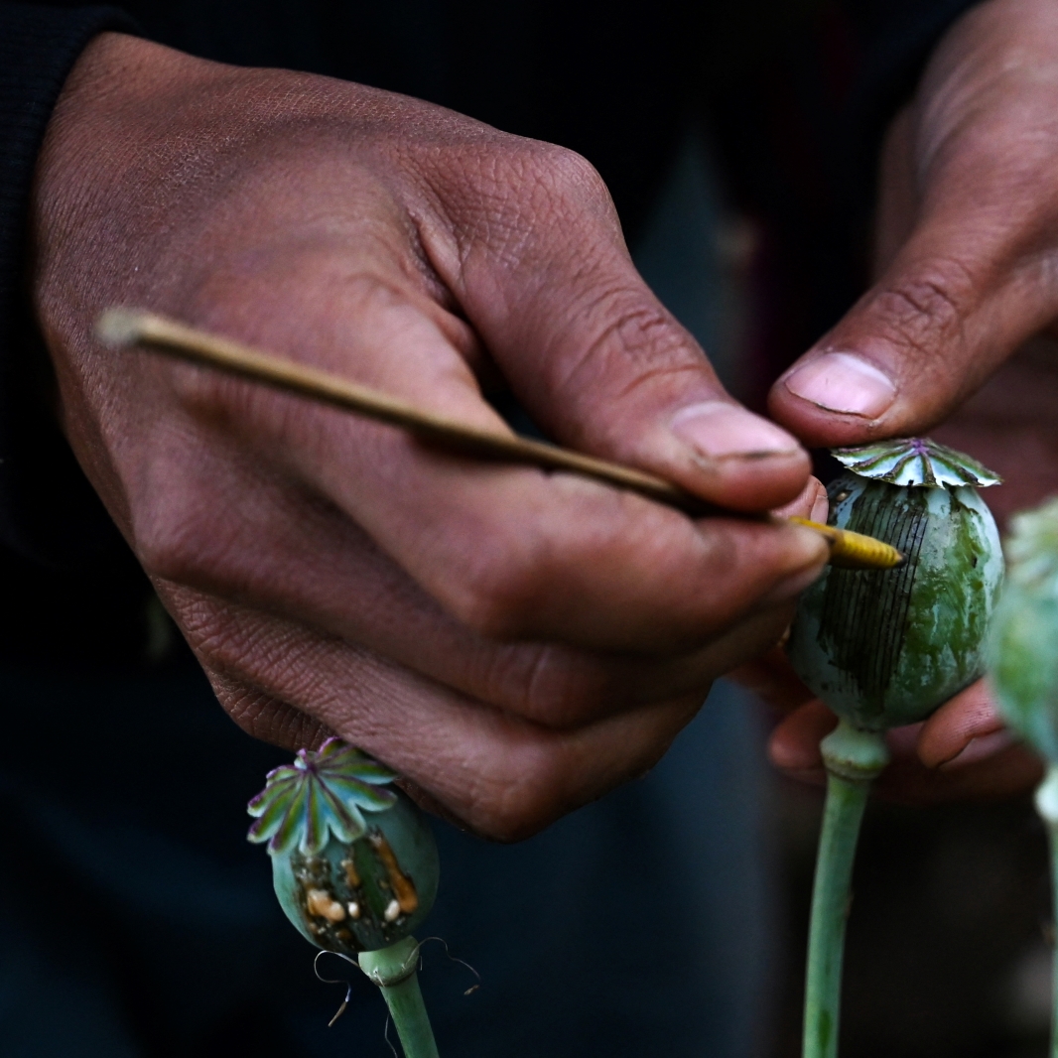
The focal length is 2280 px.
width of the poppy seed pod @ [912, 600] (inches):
1
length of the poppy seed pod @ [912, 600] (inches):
2
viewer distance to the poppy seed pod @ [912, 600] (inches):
15
